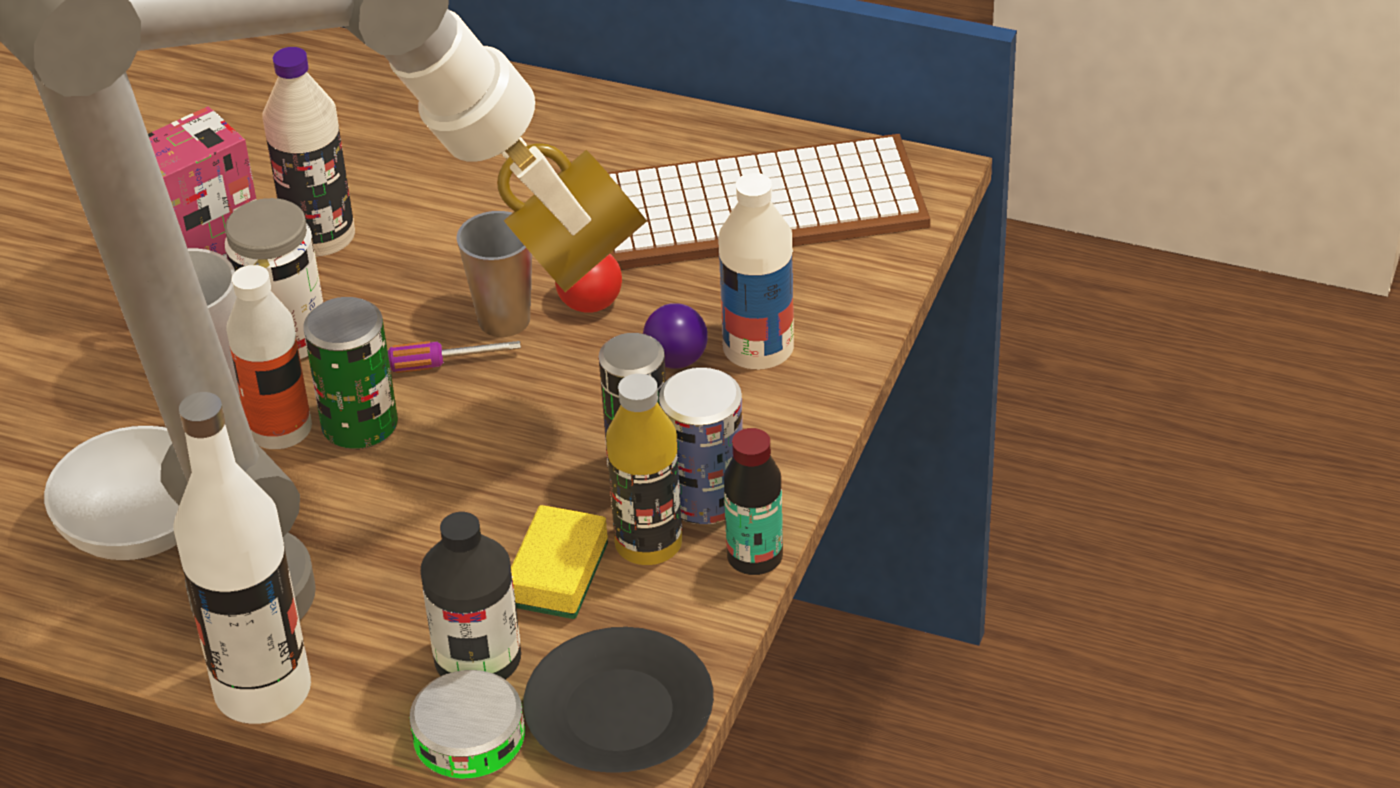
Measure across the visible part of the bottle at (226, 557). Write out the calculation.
Actual size ≈ 7.4 cm
Edges: (183, 567), (283, 546)
Apparent size = √((283 − 183)² + (567 − 546)²) = 102 px
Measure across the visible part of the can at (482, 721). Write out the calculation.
Actual size ≈ 8.3 cm
Edges: (412, 732), (522, 716)
Apparent size = √((522 − 412)² + (732 − 716)²) = 111 px
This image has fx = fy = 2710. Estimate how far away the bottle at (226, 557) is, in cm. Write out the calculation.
Depth = focal length × actual size / apparent size = 2710 × 7.4 / 102 = 196.6 cm
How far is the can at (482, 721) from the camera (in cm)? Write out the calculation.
Depth = focal length × actual size / apparent size = 2710 × 8.3 / 111 = 202.6 cm
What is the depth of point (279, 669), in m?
2.06
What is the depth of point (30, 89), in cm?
270.7
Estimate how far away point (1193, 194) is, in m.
3.46
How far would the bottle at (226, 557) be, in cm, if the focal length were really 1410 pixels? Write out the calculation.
Depth = focal length × actual size / apparent size = 1410 × 7.4 / 102 = 102.3 cm
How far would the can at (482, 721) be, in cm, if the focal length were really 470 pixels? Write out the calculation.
Depth = focal length × actual size / apparent size = 470 × 8.3 / 111 = 35.1 cm
